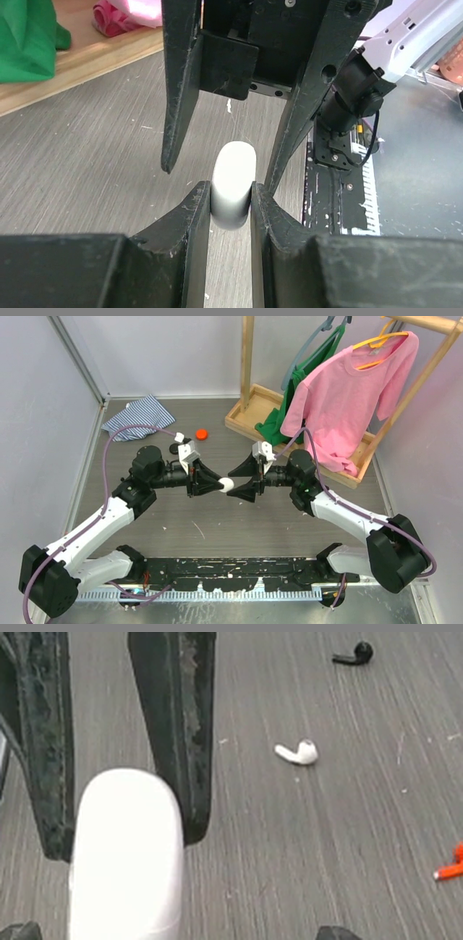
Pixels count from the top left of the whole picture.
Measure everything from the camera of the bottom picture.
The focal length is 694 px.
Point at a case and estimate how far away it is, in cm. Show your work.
Location: (126, 887)
Endpoints: (67, 889), (182, 896)
Apparent size = sqrt((182 - 67)^2 + (896 - 889)^2) = 115 px
Physical size ≈ 2.1 cm
Depth = focal length * physical size / apparent size = 694 * 2.1 / 115 = 12.7 cm
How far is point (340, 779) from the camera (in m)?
0.481
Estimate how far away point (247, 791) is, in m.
0.484
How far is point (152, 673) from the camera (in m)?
0.157
